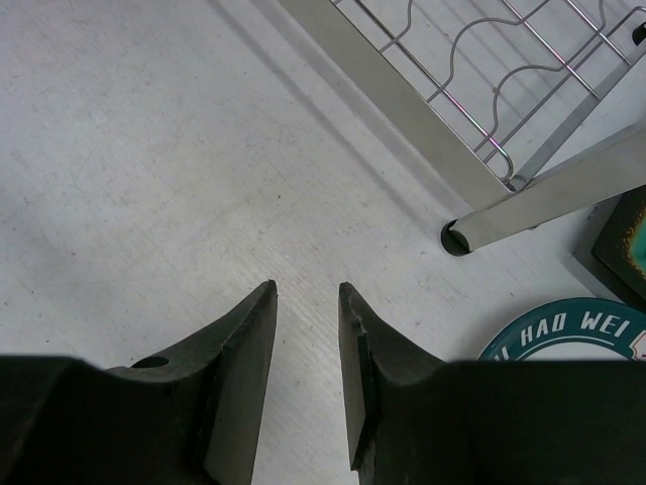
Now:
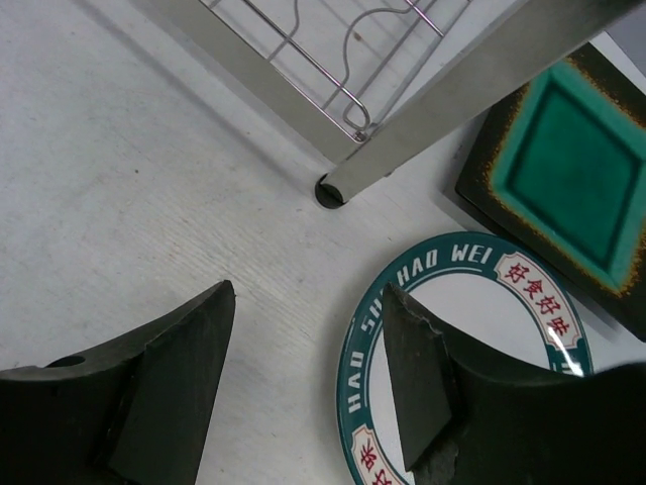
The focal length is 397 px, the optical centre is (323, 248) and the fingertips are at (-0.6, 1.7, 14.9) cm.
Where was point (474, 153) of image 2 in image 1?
[616, 216]
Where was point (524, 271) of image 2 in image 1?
out of view
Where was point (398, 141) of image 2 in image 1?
[558, 195]
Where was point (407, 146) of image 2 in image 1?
[570, 200]
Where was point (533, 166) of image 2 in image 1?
out of view
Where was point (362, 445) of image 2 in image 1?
out of view
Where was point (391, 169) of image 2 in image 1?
[538, 222]
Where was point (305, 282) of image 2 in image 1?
[421, 326]
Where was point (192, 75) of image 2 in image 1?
[338, 115]
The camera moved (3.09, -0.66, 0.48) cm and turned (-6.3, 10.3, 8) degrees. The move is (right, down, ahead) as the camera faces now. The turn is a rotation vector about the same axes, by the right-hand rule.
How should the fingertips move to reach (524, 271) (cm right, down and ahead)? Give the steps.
Same point in image 1: out of view, so can't triangulate
Estimated depth ≈ 28.3 cm
Right of the camera ≈ 14.5 cm
Down from the camera ≈ 1.6 cm
Offset = (right, down, depth) - fingertips = (14.5, 1.6, 28.3) - (-0.6, 1.7, 14.9) = (15.1, -0.1, 13.4) cm
Between the fingers? no
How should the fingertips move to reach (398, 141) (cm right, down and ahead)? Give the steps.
Same point in image 1: (558, 195)
Lens distortion: small
Without the rotation = (558, 195) rotated by (6.3, -10.3, -8) degrees = (463, 130)
Shift in x = 463 - 398 = 65 px
Pixels from centre = 463 - 323 = 140 px
Depth = (focal length · move right - pixels from centre · move ahead) / shift = (397 · 3.09 - 140 · 0.48) / 65 = (1226.73 - 67.2) / 65 = 1159.53 / 65 = 17.8 cm
Right of the camera = (x - centre x) · depth / focal length = (398 - 323) · 17.8 / 397 = 3.4 cm
Down from the camera = (y - centre y) · depth / focal length = (141 - 248) · 17.8 / 397 = -4.8 cm
Offset = (right, down, depth) - fingertips = (3.4, -4.8, 17.8) - (-0.6, 1.7, 14.9) = (4.0, -6.5, 2.9) cm
Between the fingers? no
